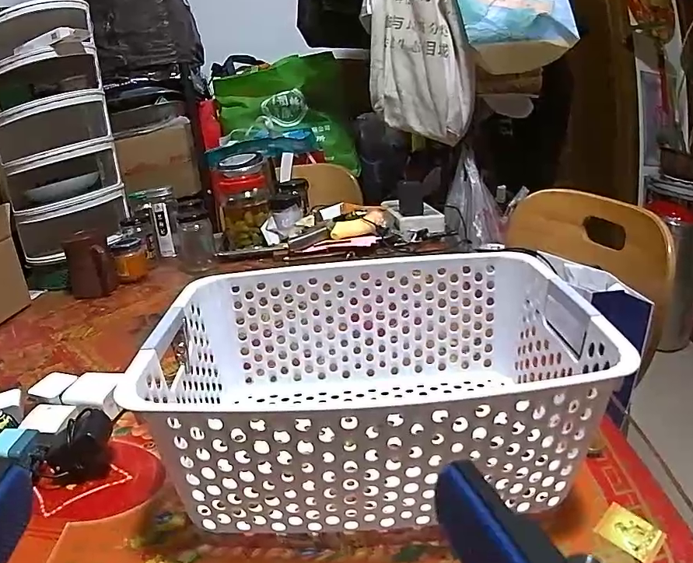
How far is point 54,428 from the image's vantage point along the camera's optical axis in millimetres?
363

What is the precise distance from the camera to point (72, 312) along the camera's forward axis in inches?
27.64

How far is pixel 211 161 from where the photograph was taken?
1.344 m

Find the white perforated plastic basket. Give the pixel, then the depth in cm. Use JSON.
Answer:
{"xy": [393, 404], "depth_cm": 23.6}

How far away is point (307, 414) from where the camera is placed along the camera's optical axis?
234 millimetres

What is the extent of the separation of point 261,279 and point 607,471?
342 millimetres

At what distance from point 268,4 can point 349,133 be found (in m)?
0.594

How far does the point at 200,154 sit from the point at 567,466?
1.274 metres

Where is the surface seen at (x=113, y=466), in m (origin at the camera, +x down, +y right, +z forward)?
(0.162, -0.199, 0.359)

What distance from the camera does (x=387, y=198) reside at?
1.439 meters

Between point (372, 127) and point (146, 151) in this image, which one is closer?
point (146, 151)

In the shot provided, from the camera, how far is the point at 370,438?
0.244 meters

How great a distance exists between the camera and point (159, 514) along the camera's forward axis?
12.21 inches

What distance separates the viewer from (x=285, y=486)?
257mm

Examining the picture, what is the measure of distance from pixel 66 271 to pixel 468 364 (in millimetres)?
764

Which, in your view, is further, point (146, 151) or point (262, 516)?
point (146, 151)

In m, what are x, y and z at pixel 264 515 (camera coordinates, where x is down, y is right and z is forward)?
(0.146, -0.047, 0.270)

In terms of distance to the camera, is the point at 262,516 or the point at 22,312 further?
the point at 22,312
